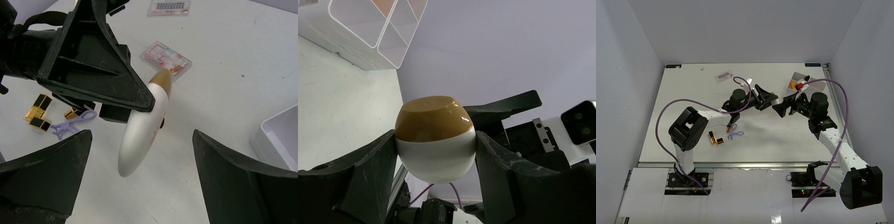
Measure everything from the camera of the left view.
aligned with the white tube at <141, 123> within 1.2in?
[A] Yes [B] No
Answer: A
